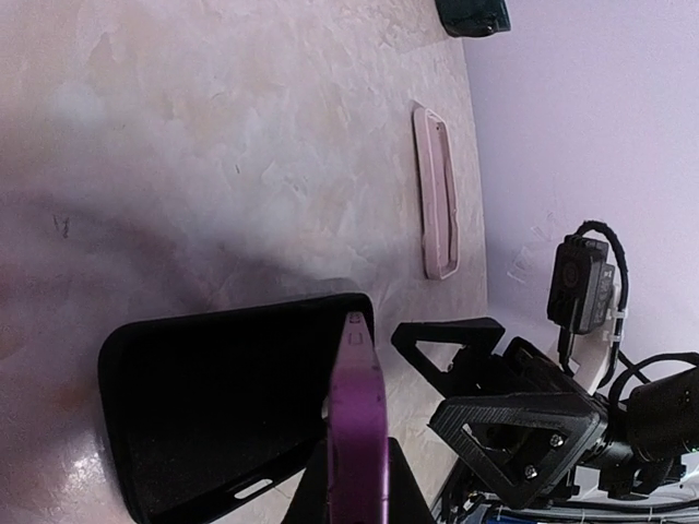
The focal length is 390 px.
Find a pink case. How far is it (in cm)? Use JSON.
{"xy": [438, 250], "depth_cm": 32.0}
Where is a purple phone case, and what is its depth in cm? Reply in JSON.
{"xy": [357, 420], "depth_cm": 6.2}
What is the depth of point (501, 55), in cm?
56.8
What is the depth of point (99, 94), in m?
0.093
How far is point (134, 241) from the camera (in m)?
0.108
